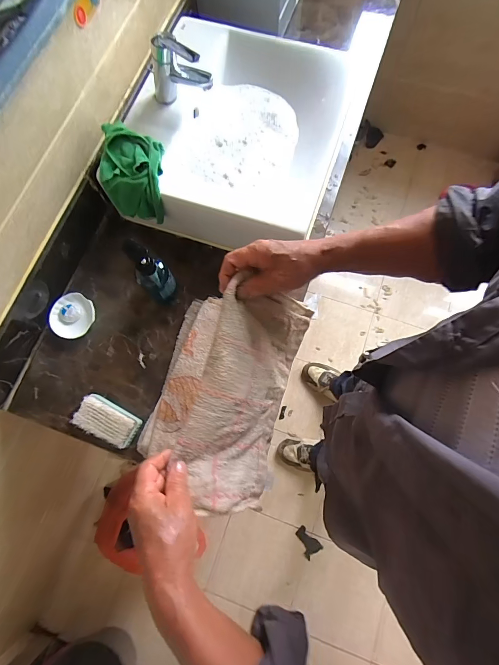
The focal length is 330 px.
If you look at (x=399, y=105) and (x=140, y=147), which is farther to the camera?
(x=399, y=105)

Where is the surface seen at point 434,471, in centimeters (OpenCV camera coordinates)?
(11.0, 8.2, 19.6)

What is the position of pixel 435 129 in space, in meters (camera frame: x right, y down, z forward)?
(0.897, -0.978, 1.585)

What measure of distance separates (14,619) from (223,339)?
1590mm

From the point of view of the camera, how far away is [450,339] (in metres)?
0.236

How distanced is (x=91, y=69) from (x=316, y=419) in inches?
50.14

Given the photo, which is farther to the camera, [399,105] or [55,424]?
[399,105]

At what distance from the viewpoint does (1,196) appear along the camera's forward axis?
1.847 feet

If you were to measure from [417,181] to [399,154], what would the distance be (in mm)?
157

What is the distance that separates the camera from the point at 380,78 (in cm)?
137.7

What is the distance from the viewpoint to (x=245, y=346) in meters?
0.475

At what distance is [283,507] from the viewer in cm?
129.0

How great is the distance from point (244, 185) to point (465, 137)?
152.7 cm

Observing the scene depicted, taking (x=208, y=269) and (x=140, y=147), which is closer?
(x=140, y=147)

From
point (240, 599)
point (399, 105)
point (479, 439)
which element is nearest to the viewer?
point (479, 439)

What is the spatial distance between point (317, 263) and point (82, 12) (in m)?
0.628

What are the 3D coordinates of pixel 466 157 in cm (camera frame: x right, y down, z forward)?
(109.2, -87.8, 165.5)

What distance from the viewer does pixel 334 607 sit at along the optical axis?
4.146 feet

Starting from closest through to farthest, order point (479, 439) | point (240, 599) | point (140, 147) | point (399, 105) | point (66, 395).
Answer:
point (479, 439) < point (140, 147) < point (66, 395) < point (240, 599) < point (399, 105)

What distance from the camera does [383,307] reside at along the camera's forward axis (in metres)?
1.433

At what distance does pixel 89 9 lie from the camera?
0.591 m

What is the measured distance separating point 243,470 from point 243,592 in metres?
1.090

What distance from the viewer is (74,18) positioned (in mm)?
578
